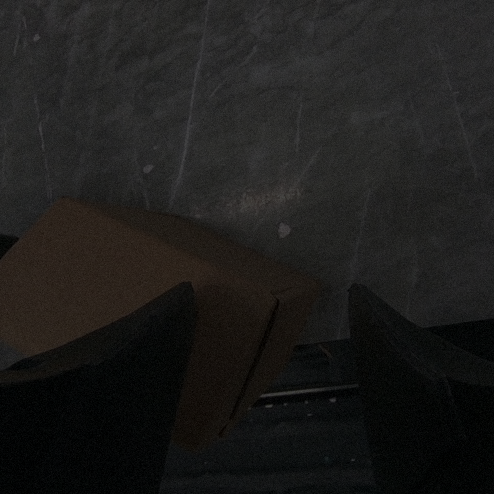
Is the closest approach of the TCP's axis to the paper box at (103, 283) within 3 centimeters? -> no
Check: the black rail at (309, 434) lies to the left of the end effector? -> no
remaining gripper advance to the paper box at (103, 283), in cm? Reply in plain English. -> Projected onto the approach axis, the distance from the fingertips to the paper box at (103, 283) comes to 0.6 centimeters.
